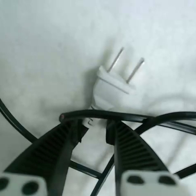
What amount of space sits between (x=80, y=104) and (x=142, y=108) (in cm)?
3.8

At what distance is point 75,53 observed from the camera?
0.105 metres

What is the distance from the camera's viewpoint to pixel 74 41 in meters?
0.102

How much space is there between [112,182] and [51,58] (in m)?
0.098

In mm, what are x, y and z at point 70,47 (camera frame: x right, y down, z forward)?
(-15, -28, 104)

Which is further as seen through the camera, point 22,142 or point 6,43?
point 22,142

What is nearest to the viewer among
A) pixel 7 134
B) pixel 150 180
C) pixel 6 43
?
pixel 150 180

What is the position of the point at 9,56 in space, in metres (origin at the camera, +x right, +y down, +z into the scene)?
(-0.052, -0.024, 0.107)

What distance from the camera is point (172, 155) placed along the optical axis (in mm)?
127

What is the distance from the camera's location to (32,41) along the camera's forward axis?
103 millimetres

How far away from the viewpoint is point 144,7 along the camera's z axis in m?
0.095

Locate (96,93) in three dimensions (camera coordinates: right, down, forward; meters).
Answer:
(-0.001, -0.003, 0.110)

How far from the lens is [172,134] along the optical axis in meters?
0.121

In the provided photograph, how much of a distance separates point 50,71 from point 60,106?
2.3cm

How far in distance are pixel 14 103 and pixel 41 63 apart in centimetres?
3.3

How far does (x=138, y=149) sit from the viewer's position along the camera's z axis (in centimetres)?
9.7

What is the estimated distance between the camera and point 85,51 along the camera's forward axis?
0.104 meters

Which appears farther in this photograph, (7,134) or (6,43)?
(7,134)

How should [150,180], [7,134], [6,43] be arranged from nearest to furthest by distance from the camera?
[150,180], [6,43], [7,134]

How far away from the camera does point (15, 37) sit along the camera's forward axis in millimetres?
103

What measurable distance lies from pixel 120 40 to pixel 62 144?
0.213 ft

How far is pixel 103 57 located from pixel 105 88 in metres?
0.018

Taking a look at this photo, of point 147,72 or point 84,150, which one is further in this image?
point 84,150
